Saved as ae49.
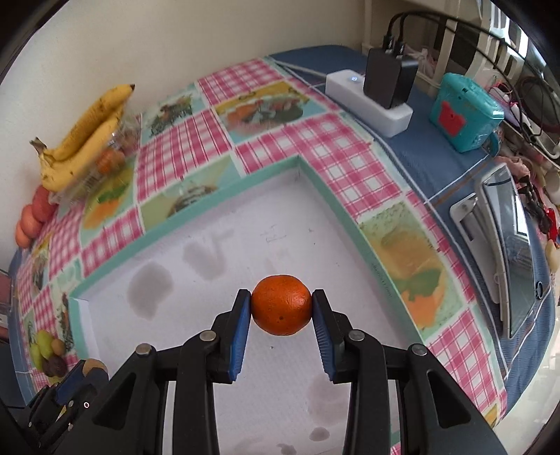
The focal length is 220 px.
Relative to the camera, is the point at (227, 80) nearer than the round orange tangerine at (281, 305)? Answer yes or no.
no
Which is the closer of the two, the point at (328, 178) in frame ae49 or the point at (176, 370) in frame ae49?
the point at (176, 370) in frame ae49
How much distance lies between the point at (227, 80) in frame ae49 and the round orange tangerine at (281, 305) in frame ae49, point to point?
approx. 0.352 m
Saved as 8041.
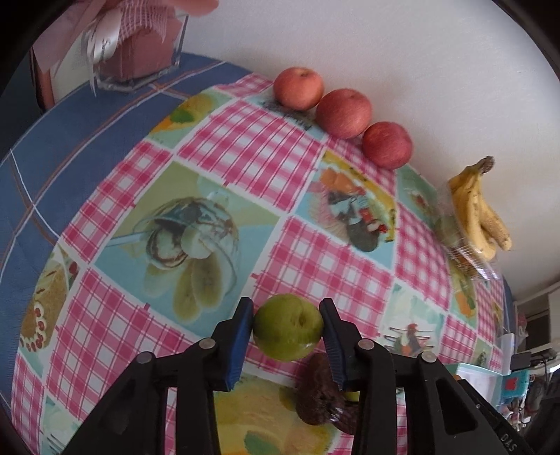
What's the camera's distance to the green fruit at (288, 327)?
approx. 0.092 m
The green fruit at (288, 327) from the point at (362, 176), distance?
approx. 0.216 m
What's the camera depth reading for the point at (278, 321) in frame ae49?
approx. 0.101 m
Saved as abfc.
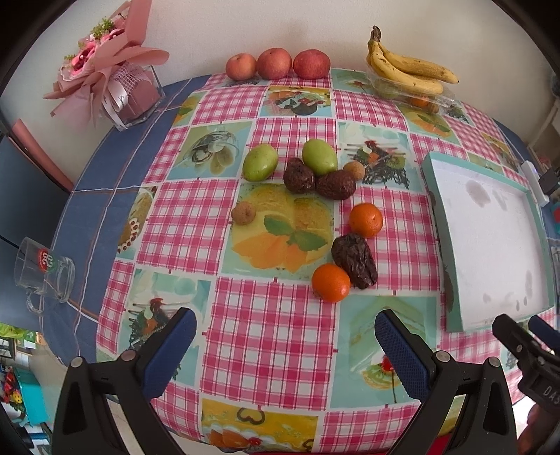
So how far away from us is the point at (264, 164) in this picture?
approx. 0.223 m
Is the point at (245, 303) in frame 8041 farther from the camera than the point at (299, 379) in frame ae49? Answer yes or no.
no
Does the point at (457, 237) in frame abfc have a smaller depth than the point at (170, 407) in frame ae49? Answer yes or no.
no
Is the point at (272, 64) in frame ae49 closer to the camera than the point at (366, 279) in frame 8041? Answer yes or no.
no
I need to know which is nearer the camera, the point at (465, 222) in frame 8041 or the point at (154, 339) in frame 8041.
the point at (154, 339) in frame 8041
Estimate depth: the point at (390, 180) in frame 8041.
approx. 0.275 m
